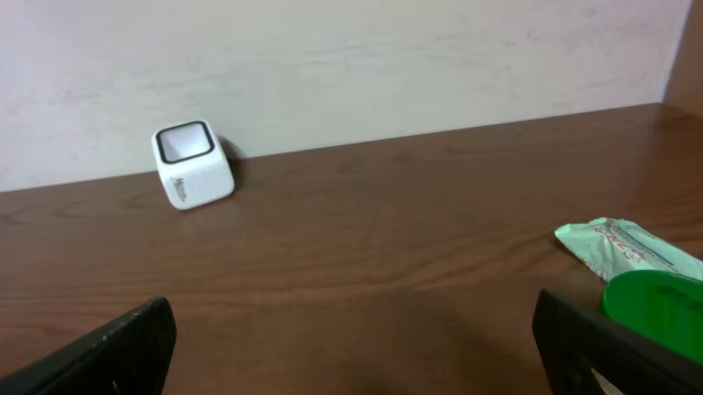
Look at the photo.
1. Moving forward 44 mm along where it's aimed, does the hand stay short of the green-lidded jar? Yes or no?
Yes
2. Moving forward 85 mm along where it's aimed, does the hand stay short of the pale green packet? Yes or no?
Yes
3. teleop check: sideways distance from claw to the green-lidded jar (mm)?
right 163
